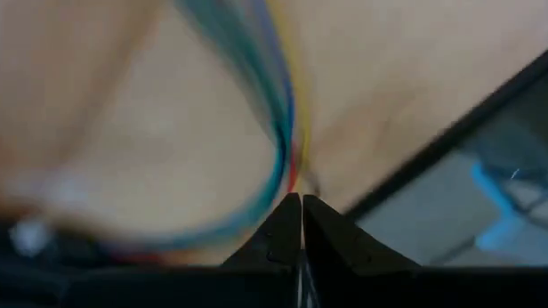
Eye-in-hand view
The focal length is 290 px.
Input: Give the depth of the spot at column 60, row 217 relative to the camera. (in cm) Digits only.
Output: 18.2
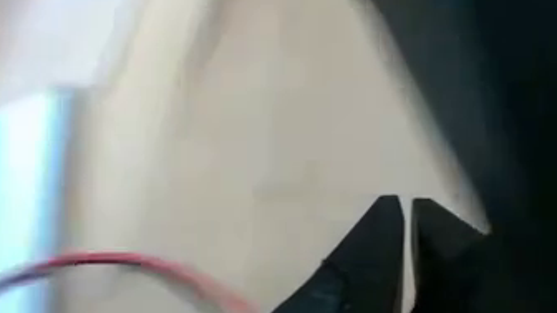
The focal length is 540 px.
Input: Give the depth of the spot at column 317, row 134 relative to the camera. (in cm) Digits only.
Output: 21.6
